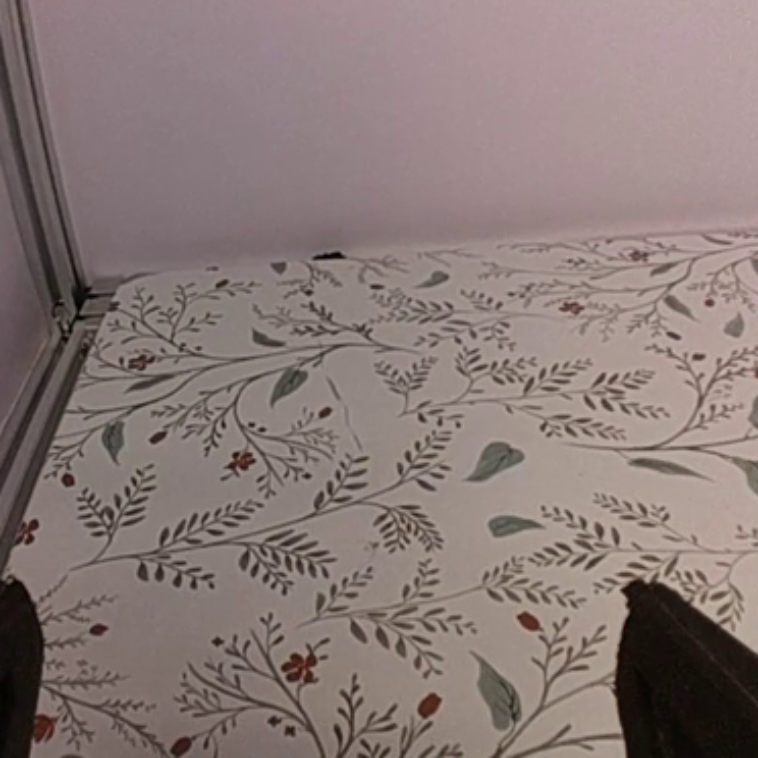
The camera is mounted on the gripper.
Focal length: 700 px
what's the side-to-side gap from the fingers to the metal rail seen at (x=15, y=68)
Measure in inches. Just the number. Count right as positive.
-8.2

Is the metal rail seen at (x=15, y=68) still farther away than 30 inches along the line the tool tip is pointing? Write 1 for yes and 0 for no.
0

